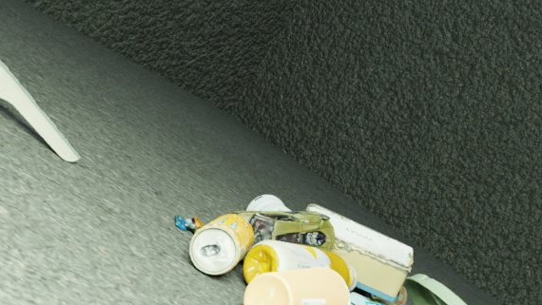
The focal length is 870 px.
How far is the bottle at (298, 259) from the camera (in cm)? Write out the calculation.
Endpoints: (242, 266), (355, 273)
Physical size ~ 14.2 cm
Size in pixels = sqrt((355 - 242)**2 + (273 - 266)**2) = 113 px
Distance = focal length * physical size / size in pixels = 870 * 14.2 / 113 = 109.3 cm
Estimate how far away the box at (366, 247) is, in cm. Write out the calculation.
Endpoints: (306, 209), (413, 257)
Physical size ~ 16.5 cm
Size in pixels = sqrt((413 - 306)**2 + (257 - 209)**2) = 117 px
Distance = focal length * physical size / size in pixels = 870 * 16.5 / 117 = 122.7 cm
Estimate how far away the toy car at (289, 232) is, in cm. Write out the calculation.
Endpoints: (233, 213), (329, 222)
Physical size ~ 12.7 cm
Size in pixels = sqrt((329 - 233)**2 + (222 - 213)**2) = 96 px
Distance = focal length * physical size / size in pixels = 870 * 12.7 / 96 = 115.1 cm
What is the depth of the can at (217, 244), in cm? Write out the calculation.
Endpoints: (189, 243), (253, 243)
Physical size ~ 7.6 cm
Size in pixels = 253 - 189 = 64 px
Distance = focal length * physical size / size in pixels = 870 * 7.6 / 64 = 103.3 cm
